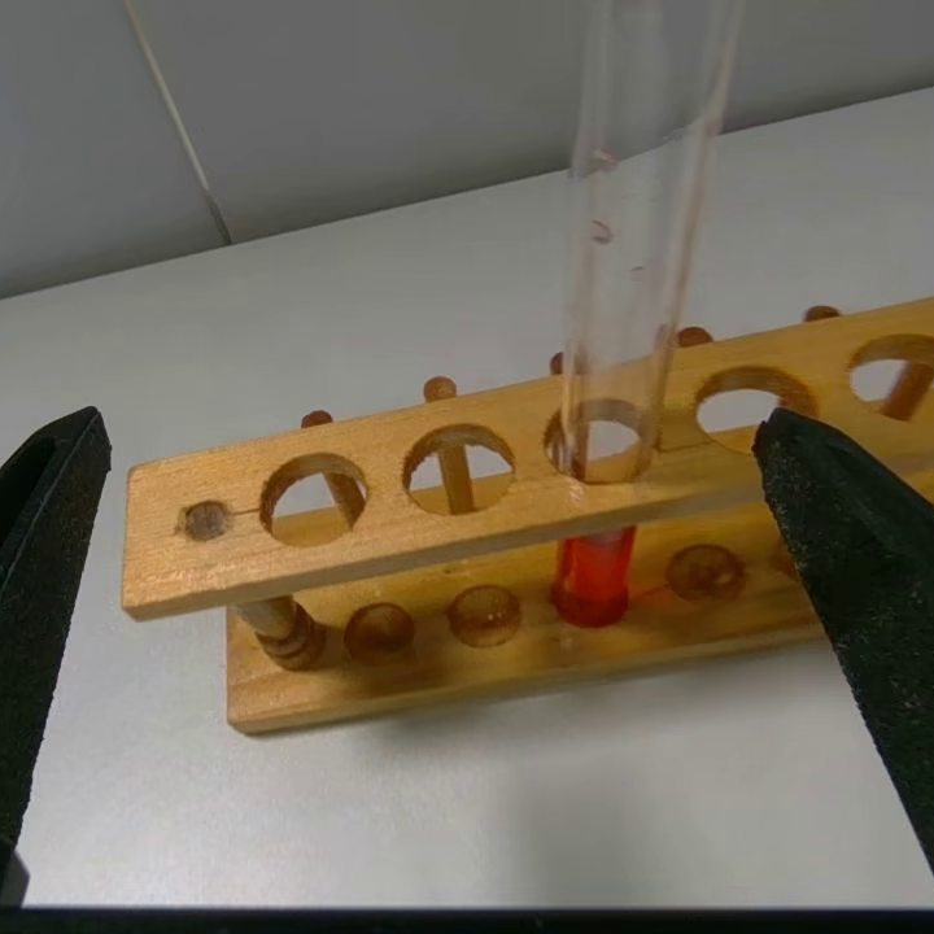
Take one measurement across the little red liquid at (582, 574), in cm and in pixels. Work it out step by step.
Physical size ≈ 1.7 cm
Edges: (557, 572), (627, 579)
Apparent size = sqrt((627 - 557)^2 + (579 - 572)^2) = 70 px
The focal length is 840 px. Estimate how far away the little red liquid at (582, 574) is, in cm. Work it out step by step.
Depth = focal length * physical size / apparent size = 840 * 1.7 / 70 = 20.4 cm
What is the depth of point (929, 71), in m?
0.34
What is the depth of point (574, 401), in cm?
14.6
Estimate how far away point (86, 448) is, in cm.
11.3
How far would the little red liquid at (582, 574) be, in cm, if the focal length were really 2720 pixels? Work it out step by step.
Depth = focal length * physical size / apparent size = 2720 * 1.7 / 70 = 66.1 cm
